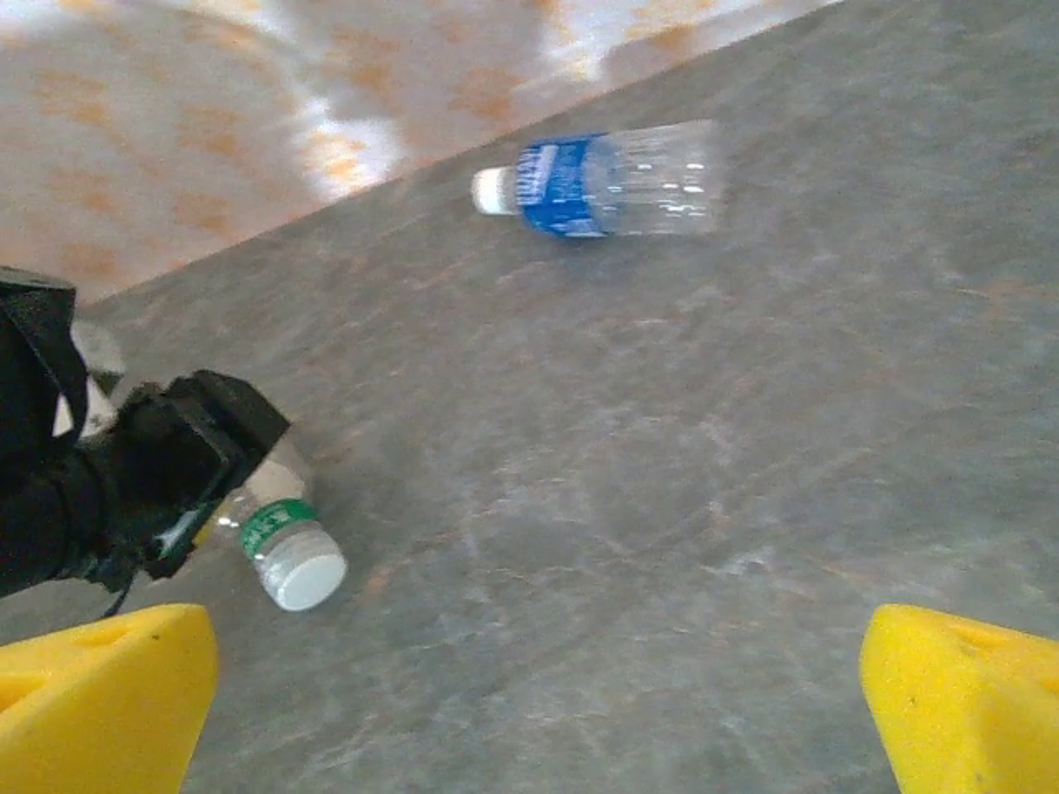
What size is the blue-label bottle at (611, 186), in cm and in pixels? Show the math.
Actual size ≈ 16.5 cm
Edge pixels: (474, 203), (722, 174)
Size in the image = sqrt((722 - 474)^2 + (203 - 174)^2) = 250 px
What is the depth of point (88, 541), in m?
0.27
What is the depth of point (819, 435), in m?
0.32
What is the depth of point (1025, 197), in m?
0.33
